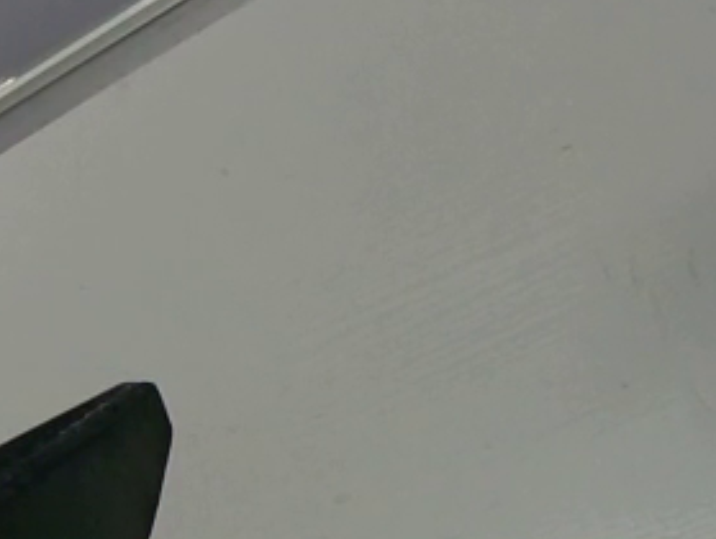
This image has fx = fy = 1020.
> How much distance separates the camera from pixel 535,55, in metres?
Maybe 0.432 m.
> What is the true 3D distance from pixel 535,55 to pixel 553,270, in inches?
About 3.9 in, straight-line.
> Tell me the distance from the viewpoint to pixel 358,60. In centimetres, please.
About 48.3 cm.
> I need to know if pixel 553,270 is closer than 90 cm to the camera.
yes
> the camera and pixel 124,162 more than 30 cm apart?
yes
